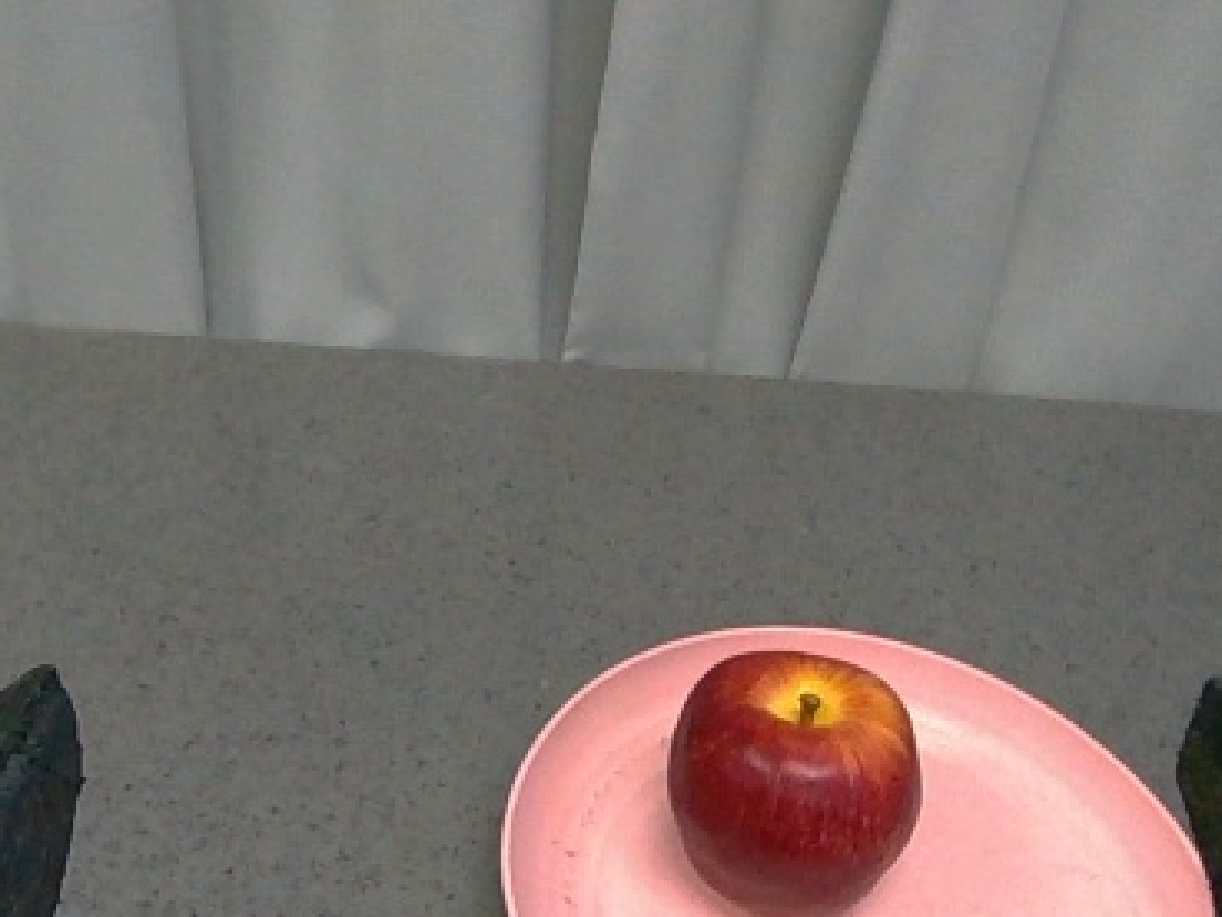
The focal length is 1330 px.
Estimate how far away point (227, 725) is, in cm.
49.5
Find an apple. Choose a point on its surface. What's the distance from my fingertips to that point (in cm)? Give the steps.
Where the fingertips would meet: at (631, 717), depth ≈ 10.2 cm
Apple: at (798, 789), depth ≈ 38.9 cm
Ahead = object depth - fingertip depth = 38.9 - 10.2 = 28.7 cm
Right of the fingertips ≈ 7.8 cm
Down from the fingertips ≈ 7.3 cm
Total distance = √(ahead² + right² + down²) = √(28.7² + 7.8² + 7.3²) = 30.6 cm
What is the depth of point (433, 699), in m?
0.514
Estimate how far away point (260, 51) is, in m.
0.670
